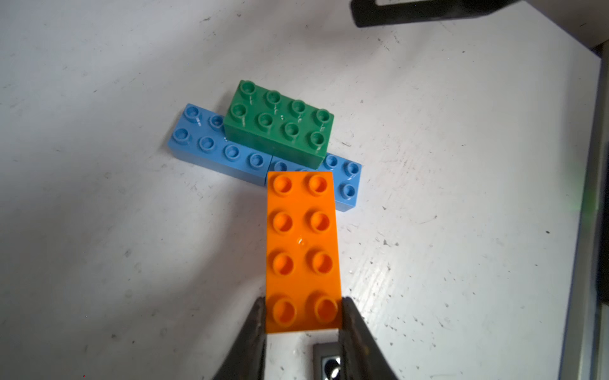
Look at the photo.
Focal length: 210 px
- When handing tools across in bottom-to-top image order, which of the blue brick at column 197, row 144 or the orange oblong plastic brick at column 303, row 271 passes over first?
- The orange oblong plastic brick
- In top-left-origin pixel coordinates, is the y of the dark green brick at column 276, row 124 minus the y of the orange oblong plastic brick at column 303, row 271 negative or positive?
- Negative
- Which arrow key, left or right, moves a cursor on this image from the orange oblong plastic brick at column 303, row 271 toward the blue brick at column 197, row 144?
- Left
- If someone pokes the right side of the blue brick at column 197, row 144 from the camera's perspective, does it slide farther or closer with respect to the orange oblong plastic brick at column 303, row 271?
- Farther
- If the dark green brick at column 276, row 124 and the orange oblong plastic brick at column 303, row 271 swapped places, would the dark green brick at column 276, row 124 look bigger to the camera afterward?
- Yes
